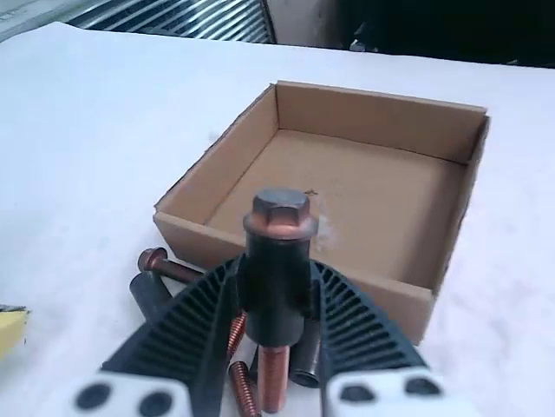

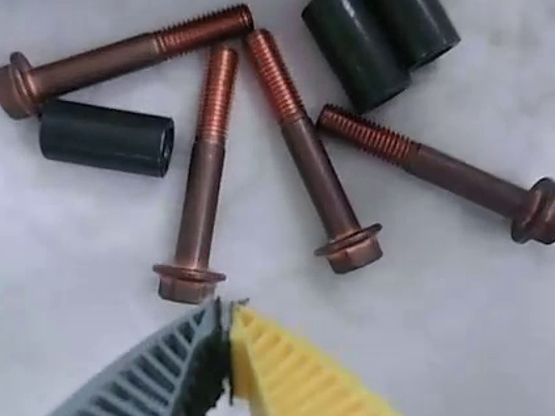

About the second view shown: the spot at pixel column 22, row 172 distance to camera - 0.18 m
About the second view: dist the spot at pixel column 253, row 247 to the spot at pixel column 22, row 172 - 0.07 m
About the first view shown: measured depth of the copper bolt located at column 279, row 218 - 0.11 m
